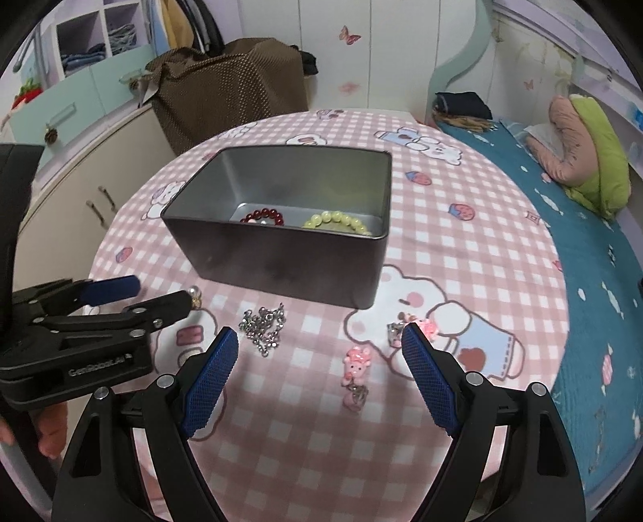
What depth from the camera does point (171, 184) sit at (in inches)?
11.84

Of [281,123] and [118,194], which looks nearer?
[281,123]

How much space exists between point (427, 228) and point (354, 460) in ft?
0.634

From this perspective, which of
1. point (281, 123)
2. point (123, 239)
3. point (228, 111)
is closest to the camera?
point (123, 239)

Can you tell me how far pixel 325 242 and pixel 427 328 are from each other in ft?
0.295

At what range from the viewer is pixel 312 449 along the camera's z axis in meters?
0.113

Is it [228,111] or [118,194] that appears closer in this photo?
[118,194]

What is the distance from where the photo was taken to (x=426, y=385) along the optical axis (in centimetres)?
8.3

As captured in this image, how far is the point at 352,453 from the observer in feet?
0.360

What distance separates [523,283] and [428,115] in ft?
5.067

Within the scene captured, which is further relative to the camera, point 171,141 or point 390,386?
point 171,141

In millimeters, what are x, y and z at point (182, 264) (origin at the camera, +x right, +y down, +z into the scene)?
(-123, -2, 204)

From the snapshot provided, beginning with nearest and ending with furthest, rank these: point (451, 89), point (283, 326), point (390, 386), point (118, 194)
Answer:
point (390, 386) → point (283, 326) → point (118, 194) → point (451, 89)

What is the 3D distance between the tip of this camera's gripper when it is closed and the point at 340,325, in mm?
35

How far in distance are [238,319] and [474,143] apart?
130.2cm

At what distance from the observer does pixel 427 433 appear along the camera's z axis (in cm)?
11.1

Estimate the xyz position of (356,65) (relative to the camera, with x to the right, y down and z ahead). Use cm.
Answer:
(23.4, -120.4, 111.1)

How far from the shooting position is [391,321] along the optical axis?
159mm

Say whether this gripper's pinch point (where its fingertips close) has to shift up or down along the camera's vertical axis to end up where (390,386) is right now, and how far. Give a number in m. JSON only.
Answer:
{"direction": "down", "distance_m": 0.035}

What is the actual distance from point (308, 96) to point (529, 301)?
1617 mm

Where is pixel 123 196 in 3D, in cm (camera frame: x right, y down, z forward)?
(-68.1, -24.9, 65.6)

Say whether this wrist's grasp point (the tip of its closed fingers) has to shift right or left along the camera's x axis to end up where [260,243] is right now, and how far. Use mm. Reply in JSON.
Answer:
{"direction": "left", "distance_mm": 32}

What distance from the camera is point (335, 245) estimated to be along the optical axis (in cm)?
12.2

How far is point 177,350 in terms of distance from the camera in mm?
153

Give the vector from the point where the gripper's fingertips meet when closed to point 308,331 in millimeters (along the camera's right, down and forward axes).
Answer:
(-7, 6, 30)

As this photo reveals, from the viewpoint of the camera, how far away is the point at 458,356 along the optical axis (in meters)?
0.137

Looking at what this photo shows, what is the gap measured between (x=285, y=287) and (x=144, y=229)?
208 mm
